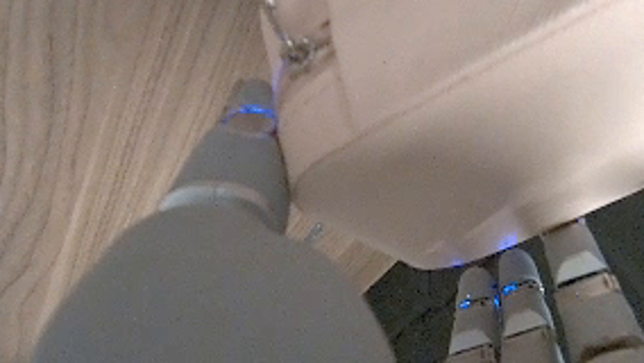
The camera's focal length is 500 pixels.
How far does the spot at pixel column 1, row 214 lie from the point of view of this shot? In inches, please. Roughly 14.9 in from the viewpoint.
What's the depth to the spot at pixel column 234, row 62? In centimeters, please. 36.3 cm, roughly.
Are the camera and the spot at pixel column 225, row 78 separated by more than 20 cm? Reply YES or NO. YES
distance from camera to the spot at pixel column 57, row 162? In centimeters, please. It's roughly 36.2 cm from the lens.
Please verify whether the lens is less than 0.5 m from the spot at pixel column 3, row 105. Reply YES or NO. YES
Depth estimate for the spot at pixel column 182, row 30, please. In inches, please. Depth: 12.9 in.
